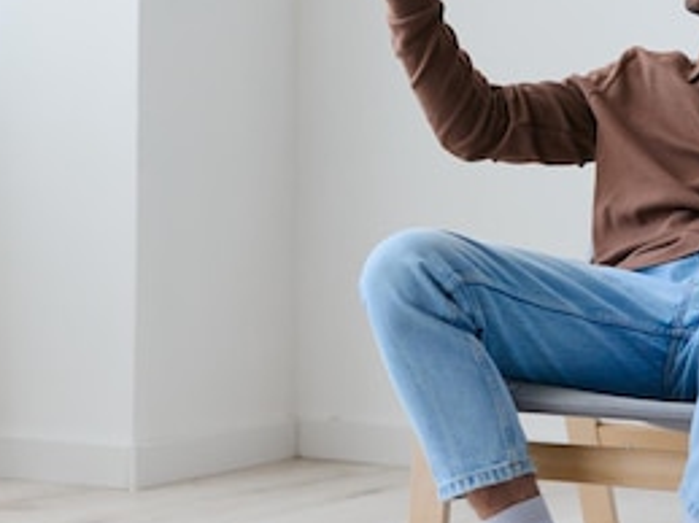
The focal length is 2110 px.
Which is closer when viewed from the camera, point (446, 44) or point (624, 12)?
point (446, 44)

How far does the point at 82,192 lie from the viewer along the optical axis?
11.6 feet

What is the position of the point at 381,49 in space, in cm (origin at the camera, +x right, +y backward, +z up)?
(6, -383, 39)

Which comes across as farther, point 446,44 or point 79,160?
point 79,160

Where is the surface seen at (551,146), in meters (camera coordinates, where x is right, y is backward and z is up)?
(0.24, -2.47, 0.13)

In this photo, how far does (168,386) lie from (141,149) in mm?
409

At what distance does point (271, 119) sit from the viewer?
3846mm

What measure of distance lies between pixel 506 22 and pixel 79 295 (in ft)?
2.89

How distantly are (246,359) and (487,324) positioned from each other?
1.69m

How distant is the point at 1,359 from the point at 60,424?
0.53ft

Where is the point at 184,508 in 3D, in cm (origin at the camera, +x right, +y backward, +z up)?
(-25, -331, -38)

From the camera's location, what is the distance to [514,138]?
2.45 meters

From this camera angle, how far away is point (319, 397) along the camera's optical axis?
392 centimetres

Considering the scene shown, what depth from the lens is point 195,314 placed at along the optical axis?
3.66 metres

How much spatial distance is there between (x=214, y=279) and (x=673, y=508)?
35.6 inches

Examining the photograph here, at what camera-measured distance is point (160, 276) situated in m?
3.56

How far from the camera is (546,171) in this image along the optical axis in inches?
144

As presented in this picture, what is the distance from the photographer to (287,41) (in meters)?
3.88

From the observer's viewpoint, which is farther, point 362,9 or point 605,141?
point 362,9

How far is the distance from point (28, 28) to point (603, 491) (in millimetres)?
1406

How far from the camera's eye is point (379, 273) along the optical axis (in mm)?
2131
